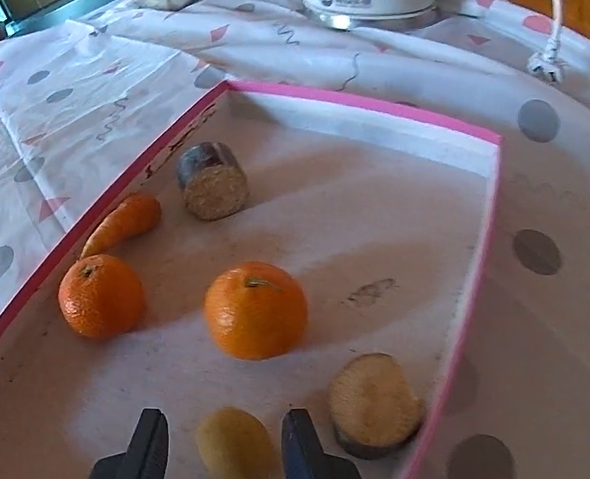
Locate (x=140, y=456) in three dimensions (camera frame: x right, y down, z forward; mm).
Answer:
(-33, 48, 83)

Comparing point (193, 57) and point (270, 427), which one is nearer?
point (270, 427)

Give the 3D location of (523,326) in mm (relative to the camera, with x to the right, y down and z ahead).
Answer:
(110, 37, 184)

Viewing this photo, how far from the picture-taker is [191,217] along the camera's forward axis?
0.793 feet

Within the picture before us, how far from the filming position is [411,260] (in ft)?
0.686

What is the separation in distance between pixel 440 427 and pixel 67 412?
0.166 metres

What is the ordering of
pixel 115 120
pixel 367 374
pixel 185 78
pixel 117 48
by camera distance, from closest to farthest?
1. pixel 367 374
2. pixel 115 120
3. pixel 185 78
4. pixel 117 48

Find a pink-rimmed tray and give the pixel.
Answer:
(361, 97)

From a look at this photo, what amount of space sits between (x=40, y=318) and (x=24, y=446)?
68mm

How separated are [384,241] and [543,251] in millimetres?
93

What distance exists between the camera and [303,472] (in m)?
0.087

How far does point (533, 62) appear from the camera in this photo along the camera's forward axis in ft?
1.023

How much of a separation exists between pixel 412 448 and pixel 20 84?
581mm

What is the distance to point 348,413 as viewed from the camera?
13.9 cm

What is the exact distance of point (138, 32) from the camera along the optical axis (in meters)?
0.494

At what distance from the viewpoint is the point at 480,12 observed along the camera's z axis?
0.407m

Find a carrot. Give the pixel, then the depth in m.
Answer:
(124, 224), 0.214 m

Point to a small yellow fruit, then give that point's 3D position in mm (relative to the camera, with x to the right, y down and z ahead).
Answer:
(237, 442), at (-19, 71, 139)

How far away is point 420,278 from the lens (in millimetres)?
202

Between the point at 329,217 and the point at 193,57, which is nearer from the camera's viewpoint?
the point at 329,217
